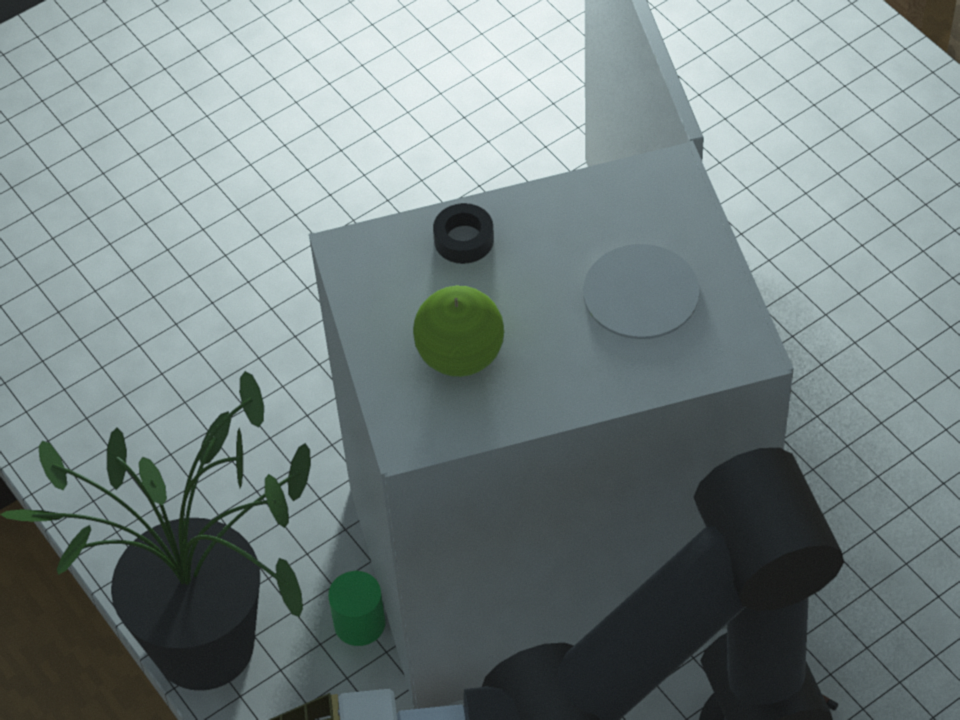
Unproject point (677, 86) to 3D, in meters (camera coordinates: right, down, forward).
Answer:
(0.185, -0.256, 2.126)

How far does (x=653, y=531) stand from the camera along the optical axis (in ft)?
6.838

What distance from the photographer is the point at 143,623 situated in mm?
2163

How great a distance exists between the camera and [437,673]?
7.179ft

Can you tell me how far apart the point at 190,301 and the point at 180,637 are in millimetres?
514

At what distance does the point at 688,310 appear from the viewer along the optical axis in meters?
1.970

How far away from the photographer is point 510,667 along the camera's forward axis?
1876 millimetres

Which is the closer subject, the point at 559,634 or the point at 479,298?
the point at 479,298

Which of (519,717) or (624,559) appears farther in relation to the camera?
(624,559)

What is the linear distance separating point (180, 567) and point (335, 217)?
584mm

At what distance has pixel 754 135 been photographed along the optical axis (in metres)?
2.653

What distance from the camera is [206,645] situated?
2.152 meters

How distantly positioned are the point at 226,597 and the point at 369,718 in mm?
357

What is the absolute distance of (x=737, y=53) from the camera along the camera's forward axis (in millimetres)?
2729

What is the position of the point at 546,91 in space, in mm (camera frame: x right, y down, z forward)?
(79, -320, 2706)

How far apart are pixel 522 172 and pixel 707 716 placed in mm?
737

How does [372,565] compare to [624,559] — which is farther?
[372,565]
